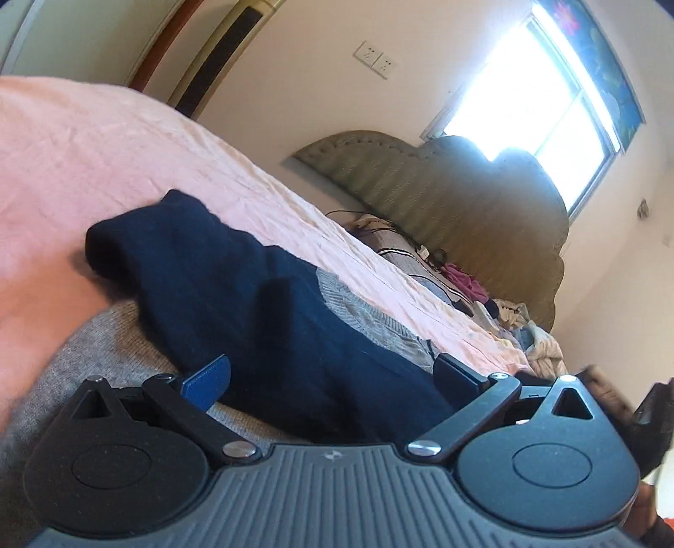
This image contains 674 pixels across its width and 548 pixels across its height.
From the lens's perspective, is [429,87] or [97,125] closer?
[97,125]

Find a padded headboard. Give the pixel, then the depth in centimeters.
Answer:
[464,202], 134.4 centimeters

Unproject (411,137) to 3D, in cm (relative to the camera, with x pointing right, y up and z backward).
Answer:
(33.6, 61.4, -121.9)

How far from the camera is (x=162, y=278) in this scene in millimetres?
150

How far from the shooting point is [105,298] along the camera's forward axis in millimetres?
132

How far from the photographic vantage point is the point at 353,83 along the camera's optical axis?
107.5 centimetres

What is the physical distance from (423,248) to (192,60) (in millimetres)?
1143

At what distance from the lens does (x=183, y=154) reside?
35.1cm

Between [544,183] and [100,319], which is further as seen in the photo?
[544,183]

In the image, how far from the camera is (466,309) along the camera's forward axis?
3.102 feet

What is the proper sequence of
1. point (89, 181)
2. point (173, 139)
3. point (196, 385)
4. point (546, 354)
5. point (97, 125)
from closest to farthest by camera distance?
point (196, 385) < point (89, 181) < point (97, 125) < point (173, 139) < point (546, 354)

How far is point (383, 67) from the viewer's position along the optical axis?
1058mm

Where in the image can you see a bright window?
[540,92]

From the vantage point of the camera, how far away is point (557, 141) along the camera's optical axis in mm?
1283

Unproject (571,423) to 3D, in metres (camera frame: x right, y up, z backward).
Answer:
(0.060, -0.036, -0.056)

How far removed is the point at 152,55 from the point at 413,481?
1432 millimetres

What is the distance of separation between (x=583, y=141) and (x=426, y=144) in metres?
1.111

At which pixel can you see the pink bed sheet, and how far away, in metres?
[104,159], 0.214 metres

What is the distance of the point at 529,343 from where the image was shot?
1.114 metres

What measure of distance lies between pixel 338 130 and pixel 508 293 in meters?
1.304
